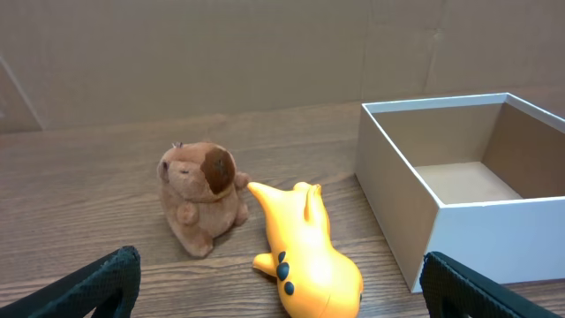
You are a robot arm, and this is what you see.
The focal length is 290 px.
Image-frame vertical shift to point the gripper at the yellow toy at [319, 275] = Down
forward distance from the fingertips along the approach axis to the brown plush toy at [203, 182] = 15.2 centimeters
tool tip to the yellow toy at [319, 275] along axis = 7.4 centimeters
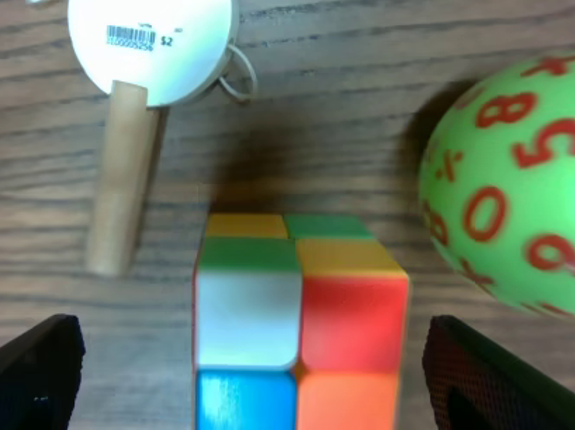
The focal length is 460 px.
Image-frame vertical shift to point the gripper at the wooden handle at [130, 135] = Up
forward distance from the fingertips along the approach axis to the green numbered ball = 1.0 centimeters
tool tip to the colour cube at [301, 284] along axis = 0.8 centimeters
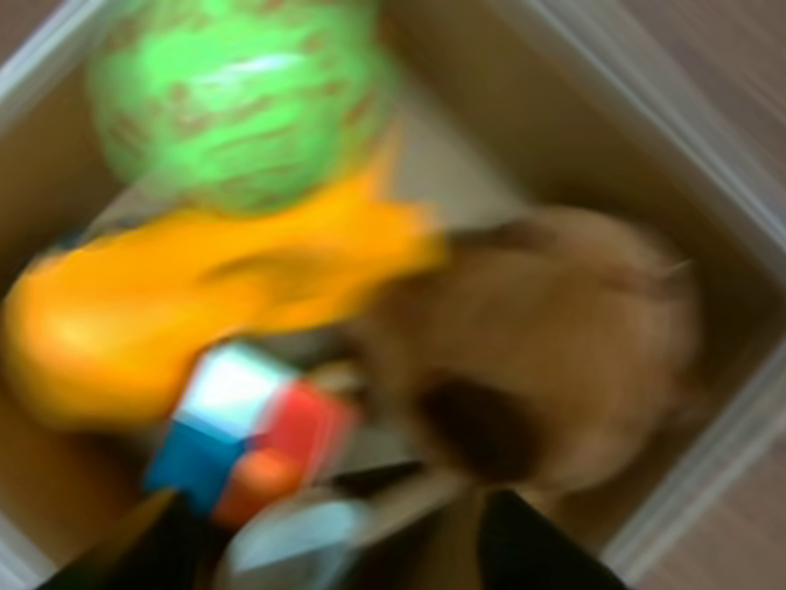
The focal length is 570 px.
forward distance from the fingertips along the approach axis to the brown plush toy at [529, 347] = 4.6 centimeters
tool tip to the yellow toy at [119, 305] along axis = 8.0 centimeters
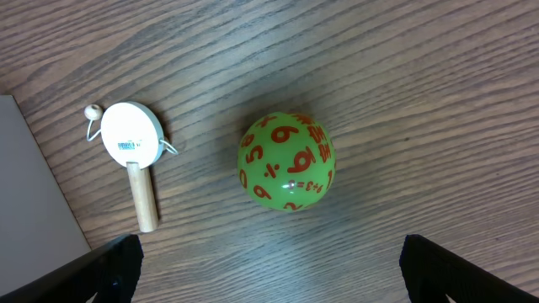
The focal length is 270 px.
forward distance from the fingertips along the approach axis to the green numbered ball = 6.7 centimeters
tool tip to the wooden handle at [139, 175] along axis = 10.7 centimeters
